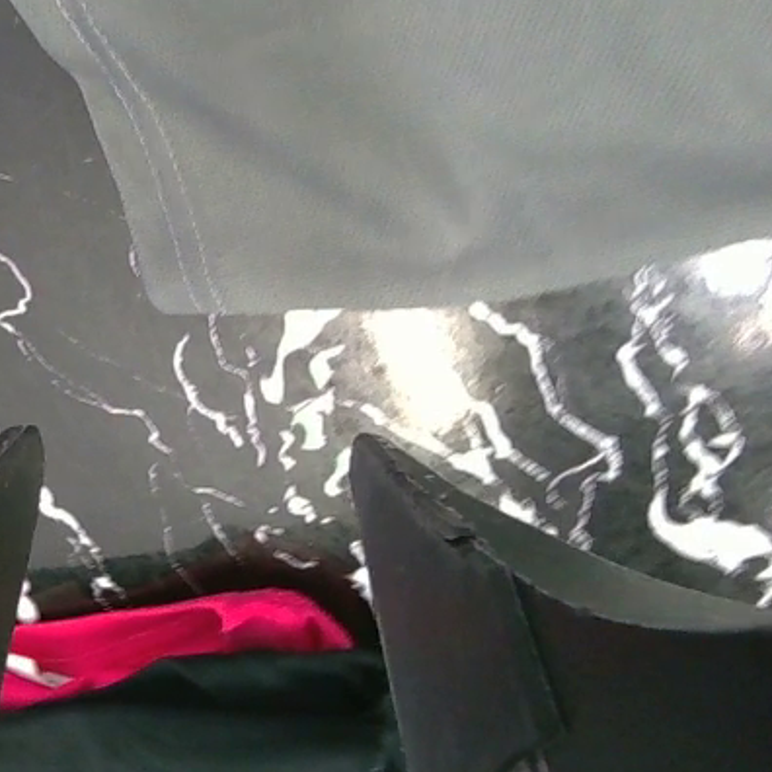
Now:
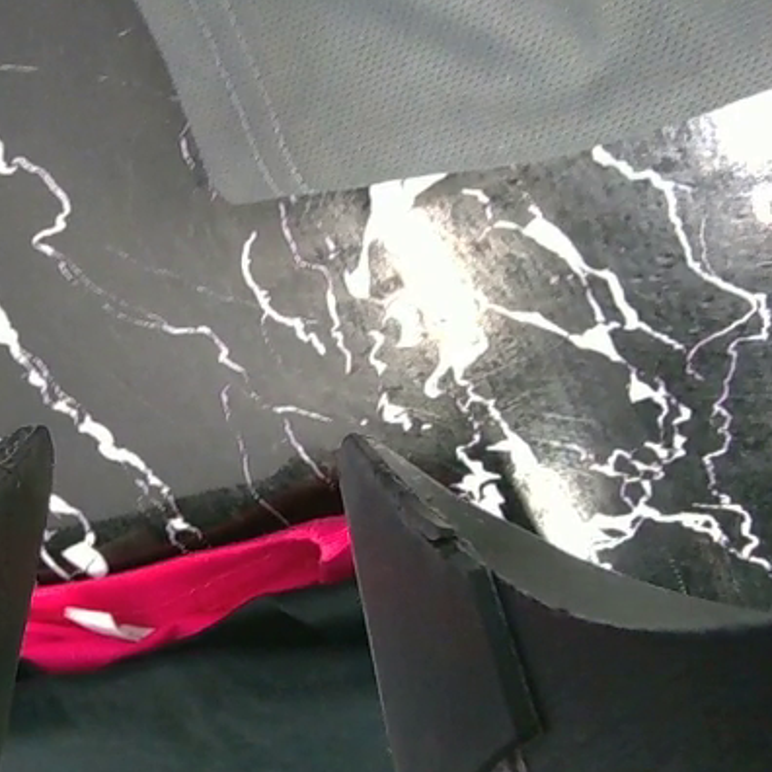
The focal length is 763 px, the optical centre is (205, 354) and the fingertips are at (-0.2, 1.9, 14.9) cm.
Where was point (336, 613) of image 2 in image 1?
[230, 681]
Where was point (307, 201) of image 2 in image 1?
[231, 318]
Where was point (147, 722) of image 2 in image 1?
[51, 766]
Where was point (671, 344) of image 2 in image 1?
[534, 474]
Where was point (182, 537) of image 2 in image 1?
[106, 594]
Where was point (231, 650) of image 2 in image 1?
[132, 707]
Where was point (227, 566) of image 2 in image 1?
[142, 626]
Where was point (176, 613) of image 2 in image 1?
[92, 665]
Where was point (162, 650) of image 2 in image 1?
[74, 699]
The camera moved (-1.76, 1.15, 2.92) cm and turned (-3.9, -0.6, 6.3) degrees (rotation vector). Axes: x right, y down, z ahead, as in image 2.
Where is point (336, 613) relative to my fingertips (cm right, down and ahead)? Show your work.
Same point in image 1: (230, 681)
Lens distortion: small
Corrected for the turn = (230, 681) rotated by (3.9, 0.6, -6.3) degrees = (269, 616)
Parallax in x = 269 - 336 = -67 px
Pixels from centre = 269 - 205 = 64 px
Depth = (focal length * move right - pixels from centre * move ahead) / parallax = (763 * (-1.76) - 64 * 2.92) / (-67) = (-1342.88 - 186.88) / (-67) = -1529.76 / (-67) = 22.8 cm
Right of the camera = (x - centre x) * depth / focal length = (336 - 205) * 22.8 / 763 = 3.9 cm
Down from the camera = (y - centre y) * depth / focal length = (613 - 354) * 22.8 / 763 = 7.7 cm
Offset = (right, down, depth) - fingertips = (3.9, 7.7, 22.8) - (-0.2, 1.9, 14.9) = (4.1, 5.8, 7.9) cm
Would closing now pinch that exact spot? no
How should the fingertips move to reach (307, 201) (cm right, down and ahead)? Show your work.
Same point in image 1: (231, 318)
Lens distortion: small
Corrected for the turn = (231, 318) rotated by (3.9, 0.6, -6.3) degrees = (232, 263)
Parallax in x = 232 - 307 = -75 px
Pixels from centre = 232 - 205 = 27 px
Depth = (focal length * move right - pixels from centre * move ahead) / parallax = (763 * (-1.76) - 27 * 2.92) / (-75) = (-1342.88 - 78.84) / (-75) = -1421.72 / (-75) = 19.0 cm
Right of the camera = (x - centre x) * depth / focal length = (307 - 205) * 19.0 / 763 = 2.5 cm
Down from the camera = (y - centre y) * depth / focal length = (201 - 354) * 19.0 / 763 = -3.8 cm
Offset = (right, down, depth) - fingertips = (2.5, -3.8, 19.0) - (-0.2, 1.9, 14.9) = (2.7, -5.7, 4.1) cm
Would closing now pinch that exact spot? no
